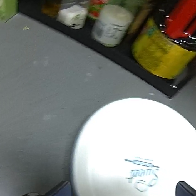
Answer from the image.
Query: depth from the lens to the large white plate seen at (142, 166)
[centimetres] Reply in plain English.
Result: Close to 26.5 cm.
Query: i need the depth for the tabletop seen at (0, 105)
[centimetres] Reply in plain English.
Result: Estimated at 26.3 cm.
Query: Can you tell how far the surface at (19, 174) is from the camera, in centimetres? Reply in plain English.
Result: It's 22.5 cm away.
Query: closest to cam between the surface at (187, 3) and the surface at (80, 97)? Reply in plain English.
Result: The surface at (187, 3) is nearer.
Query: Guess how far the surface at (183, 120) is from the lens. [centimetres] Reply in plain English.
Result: Around 28.2 cm.
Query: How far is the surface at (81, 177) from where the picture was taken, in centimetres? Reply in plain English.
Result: I'd estimate 21.2 cm.
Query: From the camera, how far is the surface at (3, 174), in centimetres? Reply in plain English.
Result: That's 21.9 cm.
